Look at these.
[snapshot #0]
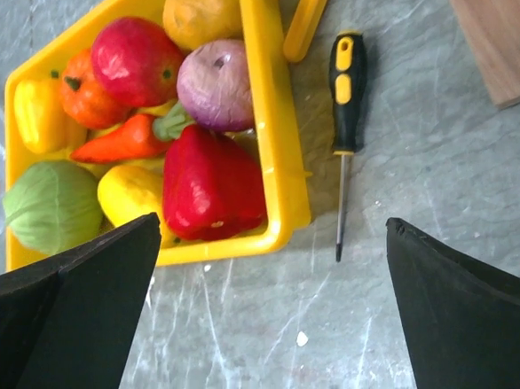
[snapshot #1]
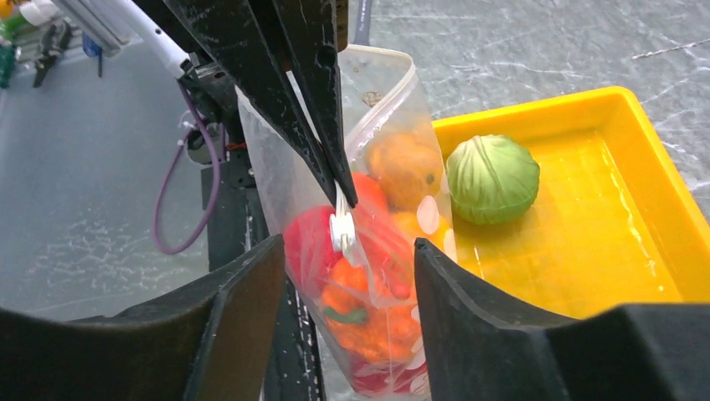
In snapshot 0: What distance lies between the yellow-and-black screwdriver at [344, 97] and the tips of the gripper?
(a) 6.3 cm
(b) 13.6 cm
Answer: (b) 13.6 cm
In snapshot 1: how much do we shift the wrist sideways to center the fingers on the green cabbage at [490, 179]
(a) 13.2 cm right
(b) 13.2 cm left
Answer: (a) 13.2 cm right
